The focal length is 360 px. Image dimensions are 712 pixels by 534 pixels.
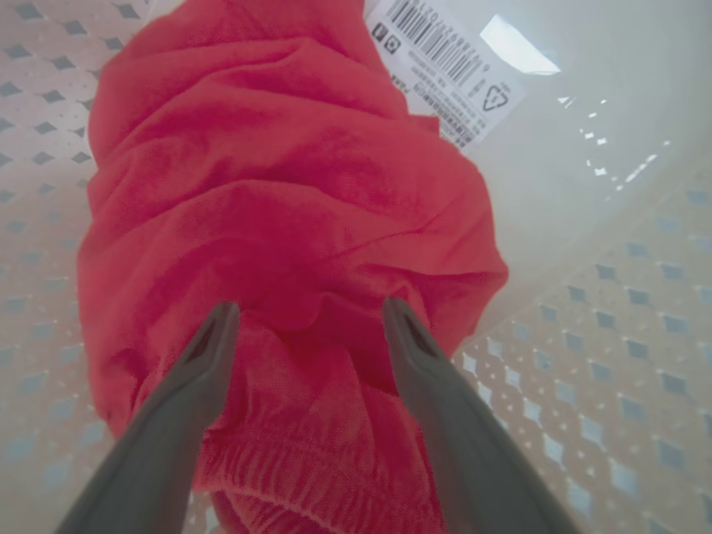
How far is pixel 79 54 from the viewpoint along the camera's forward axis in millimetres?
145

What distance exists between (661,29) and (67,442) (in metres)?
0.27

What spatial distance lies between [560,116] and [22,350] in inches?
9.82

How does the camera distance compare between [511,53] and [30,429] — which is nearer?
[30,429]

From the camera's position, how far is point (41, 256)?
6.17 inches

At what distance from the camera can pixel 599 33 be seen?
0.504 feet

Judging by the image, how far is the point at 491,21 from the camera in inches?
6.34

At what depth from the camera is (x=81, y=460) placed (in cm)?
12.0

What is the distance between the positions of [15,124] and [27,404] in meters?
0.12

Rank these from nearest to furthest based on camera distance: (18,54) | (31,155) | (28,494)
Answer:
(28,494) → (18,54) → (31,155)

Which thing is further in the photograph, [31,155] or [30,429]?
[31,155]

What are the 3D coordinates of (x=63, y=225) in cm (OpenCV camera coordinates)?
(-15.1, -2.2, 17.2)

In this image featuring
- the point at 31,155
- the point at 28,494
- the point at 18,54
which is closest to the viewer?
the point at 28,494

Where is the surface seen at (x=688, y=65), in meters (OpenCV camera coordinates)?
(0.110, -0.067, 0.124)

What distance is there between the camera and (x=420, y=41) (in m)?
0.16

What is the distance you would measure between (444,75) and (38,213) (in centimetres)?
20.3

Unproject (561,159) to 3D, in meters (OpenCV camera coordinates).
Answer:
(0.089, -0.047, 0.165)

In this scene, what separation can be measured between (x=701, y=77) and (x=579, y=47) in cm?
5.4

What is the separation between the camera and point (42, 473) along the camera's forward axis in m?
0.11

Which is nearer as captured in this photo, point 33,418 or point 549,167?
point 33,418

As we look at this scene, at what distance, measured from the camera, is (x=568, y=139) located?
0.537ft

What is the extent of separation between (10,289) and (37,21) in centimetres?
10.8

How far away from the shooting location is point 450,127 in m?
0.17
